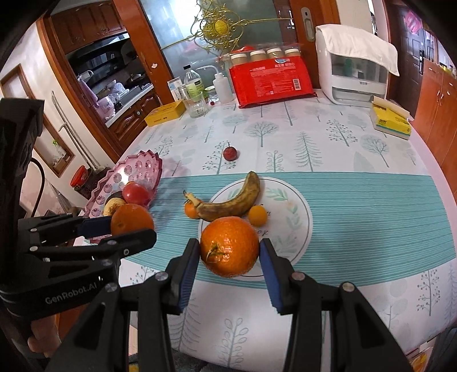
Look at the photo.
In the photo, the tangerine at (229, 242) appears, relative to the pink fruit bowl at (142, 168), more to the right.
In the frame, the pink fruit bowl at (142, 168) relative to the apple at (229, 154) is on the left.
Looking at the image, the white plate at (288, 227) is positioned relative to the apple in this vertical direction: down.
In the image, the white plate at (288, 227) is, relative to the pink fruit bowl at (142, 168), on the right.
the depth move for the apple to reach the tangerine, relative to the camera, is closer
